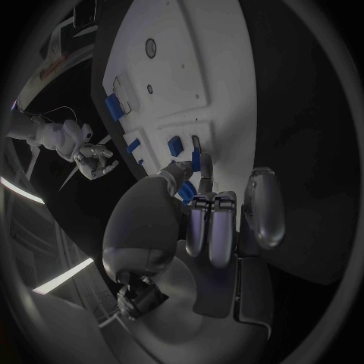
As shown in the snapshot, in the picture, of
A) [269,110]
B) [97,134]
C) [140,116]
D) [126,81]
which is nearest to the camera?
[269,110]

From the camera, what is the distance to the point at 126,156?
51.2 centimetres

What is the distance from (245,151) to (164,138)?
0.14 m

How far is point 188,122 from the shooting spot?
133 millimetres

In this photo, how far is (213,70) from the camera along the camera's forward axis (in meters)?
0.08

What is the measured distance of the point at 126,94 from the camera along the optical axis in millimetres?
154

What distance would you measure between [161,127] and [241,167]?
138 millimetres

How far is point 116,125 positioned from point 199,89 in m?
0.43

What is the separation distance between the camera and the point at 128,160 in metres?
0.54

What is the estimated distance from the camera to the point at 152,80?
11.4 centimetres

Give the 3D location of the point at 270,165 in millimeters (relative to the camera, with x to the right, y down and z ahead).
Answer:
(104, -17, 98)

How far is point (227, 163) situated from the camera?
135mm

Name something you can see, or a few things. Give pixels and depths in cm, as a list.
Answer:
- small peg (186, 190): 23.4 cm

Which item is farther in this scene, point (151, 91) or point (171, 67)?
point (151, 91)

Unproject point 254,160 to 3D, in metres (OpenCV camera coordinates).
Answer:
(0.086, -0.023, 0.109)

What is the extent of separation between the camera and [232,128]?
10.2cm

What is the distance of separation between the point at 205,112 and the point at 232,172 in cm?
7.6

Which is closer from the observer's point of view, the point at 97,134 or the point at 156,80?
the point at 156,80
